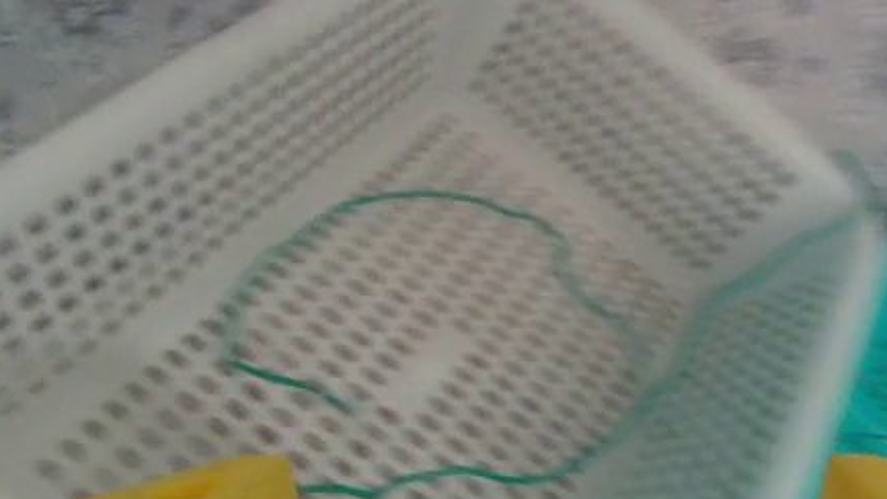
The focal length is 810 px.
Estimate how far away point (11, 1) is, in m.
0.20
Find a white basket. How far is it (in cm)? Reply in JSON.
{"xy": [465, 58], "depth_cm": 44.0}
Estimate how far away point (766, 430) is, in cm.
31.1
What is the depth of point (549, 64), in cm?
42.7
